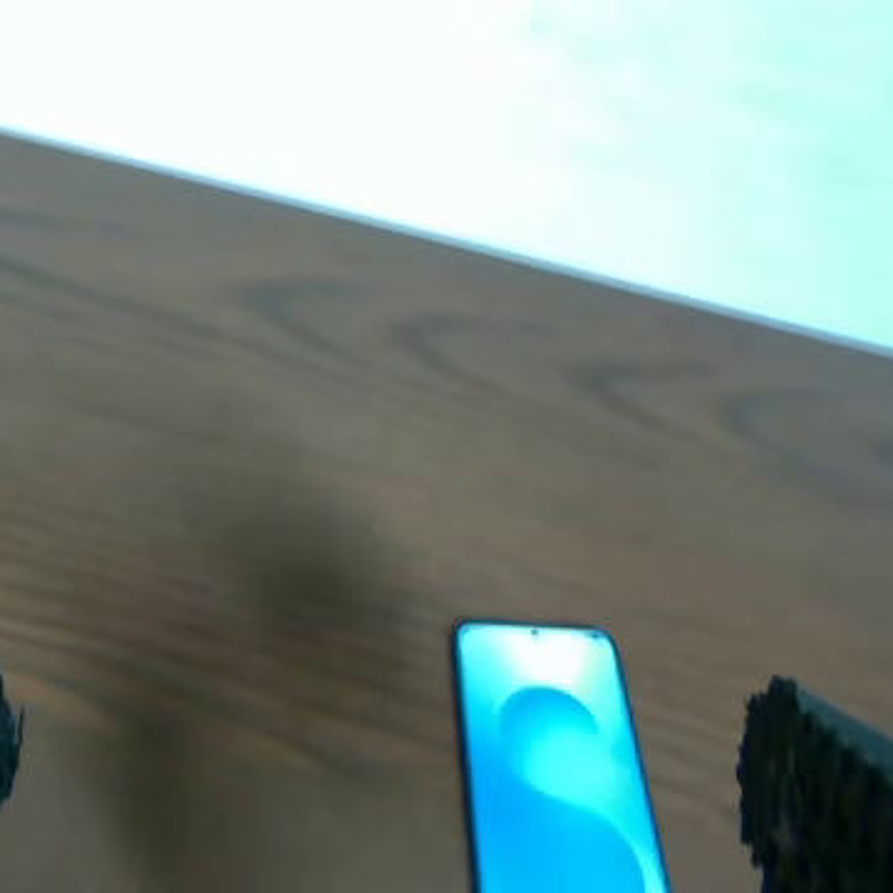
so is the phone at pixel column 551, row 755 left of the tool tip or what
A: No B: Yes
Answer: A
How far forward must the end effector still travel before its fingertips come level with the phone at pixel column 551, row 755?
A: 0.403 metres B: 0.162 metres C: 0.256 metres
Answer: B
How much higher or lower than the tool line is the phone at pixel column 551, row 755, as seen by the wrist camera?
A: up 0.178 metres B: down 0.178 metres
Answer: B
